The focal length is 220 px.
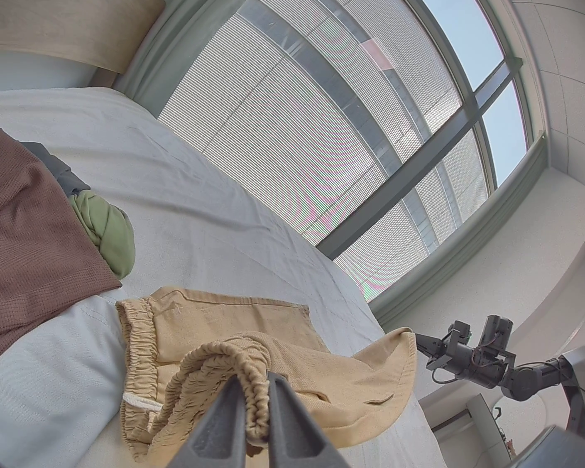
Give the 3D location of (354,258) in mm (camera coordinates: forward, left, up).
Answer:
(1606, -466, -172)

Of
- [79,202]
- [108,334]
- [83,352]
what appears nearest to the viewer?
[83,352]

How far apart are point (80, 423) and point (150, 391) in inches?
2.54

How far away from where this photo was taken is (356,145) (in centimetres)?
129.1

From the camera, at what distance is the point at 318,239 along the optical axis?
5.091 ft

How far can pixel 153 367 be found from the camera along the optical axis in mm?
135

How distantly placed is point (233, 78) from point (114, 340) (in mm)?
1212

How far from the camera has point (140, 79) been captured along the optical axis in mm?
713

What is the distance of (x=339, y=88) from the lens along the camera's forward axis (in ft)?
3.649

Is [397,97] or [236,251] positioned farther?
[397,97]

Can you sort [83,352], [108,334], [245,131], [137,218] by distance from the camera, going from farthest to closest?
[245,131] → [137,218] → [108,334] → [83,352]

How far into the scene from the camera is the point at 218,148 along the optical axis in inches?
42.67

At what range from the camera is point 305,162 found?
1264 mm

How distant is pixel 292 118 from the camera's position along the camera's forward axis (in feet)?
3.697

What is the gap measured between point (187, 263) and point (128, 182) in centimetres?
21.2

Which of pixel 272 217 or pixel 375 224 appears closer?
pixel 272 217

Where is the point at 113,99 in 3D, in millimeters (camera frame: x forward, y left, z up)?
(588, 651, 560)

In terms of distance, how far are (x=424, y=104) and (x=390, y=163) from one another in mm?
477

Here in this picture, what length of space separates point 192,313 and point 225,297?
105 mm

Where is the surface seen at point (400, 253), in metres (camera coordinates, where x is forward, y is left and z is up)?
(1.688, -0.879, -0.138)

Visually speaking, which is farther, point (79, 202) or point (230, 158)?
point (230, 158)

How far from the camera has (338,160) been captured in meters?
1.308

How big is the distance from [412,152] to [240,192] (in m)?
1.237
